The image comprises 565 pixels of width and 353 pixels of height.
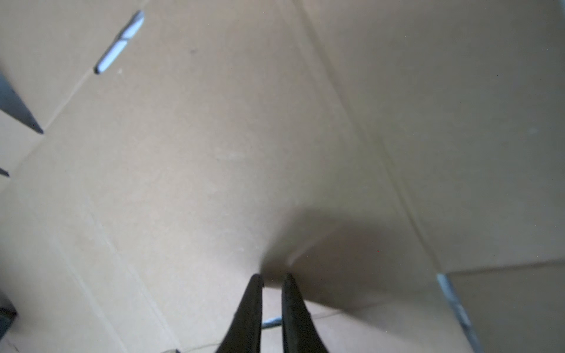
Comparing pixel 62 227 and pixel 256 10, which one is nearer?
pixel 256 10

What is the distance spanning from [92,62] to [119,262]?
0.353ft

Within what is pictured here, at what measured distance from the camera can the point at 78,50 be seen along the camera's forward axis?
0.322 ft

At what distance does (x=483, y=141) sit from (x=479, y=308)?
0.060m

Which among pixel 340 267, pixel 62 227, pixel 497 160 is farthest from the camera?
pixel 62 227

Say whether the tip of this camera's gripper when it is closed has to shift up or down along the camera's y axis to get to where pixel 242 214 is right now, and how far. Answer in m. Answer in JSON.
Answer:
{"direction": "up", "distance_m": 0.031}

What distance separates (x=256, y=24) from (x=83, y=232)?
0.155 m

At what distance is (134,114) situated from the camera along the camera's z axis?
0.098m

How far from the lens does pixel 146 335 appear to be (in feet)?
0.437

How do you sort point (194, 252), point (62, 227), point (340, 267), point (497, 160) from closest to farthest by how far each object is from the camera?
point (497, 160)
point (340, 267)
point (194, 252)
point (62, 227)

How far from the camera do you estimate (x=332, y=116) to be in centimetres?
7.4

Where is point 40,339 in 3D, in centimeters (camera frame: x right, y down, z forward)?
(-20.6, 14.1, 17.7)

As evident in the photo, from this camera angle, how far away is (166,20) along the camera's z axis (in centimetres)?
8.3

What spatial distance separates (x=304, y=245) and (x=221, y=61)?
81 millimetres

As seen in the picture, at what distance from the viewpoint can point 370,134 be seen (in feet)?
0.237

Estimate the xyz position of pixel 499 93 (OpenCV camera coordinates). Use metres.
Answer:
(0.070, -0.022, 0.061)

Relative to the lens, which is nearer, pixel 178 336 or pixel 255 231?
pixel 255 231

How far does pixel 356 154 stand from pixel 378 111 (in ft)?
0.052

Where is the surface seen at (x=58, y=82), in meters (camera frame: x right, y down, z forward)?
(-0.115, -0.045, 0.106)

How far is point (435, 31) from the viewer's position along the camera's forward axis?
0.201 ft

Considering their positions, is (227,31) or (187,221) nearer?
(227,31)

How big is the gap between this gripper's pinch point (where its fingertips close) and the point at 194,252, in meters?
0.044

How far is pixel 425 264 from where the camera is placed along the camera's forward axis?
0.253ft

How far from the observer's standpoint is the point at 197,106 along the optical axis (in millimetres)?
88

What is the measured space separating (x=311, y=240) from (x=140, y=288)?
114mm

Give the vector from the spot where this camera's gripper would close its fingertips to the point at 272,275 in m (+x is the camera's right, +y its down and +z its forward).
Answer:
(0.001, -0.003, 0.003)

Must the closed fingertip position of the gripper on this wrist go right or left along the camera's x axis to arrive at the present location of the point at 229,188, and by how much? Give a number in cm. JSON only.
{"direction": "left", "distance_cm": 1.9}
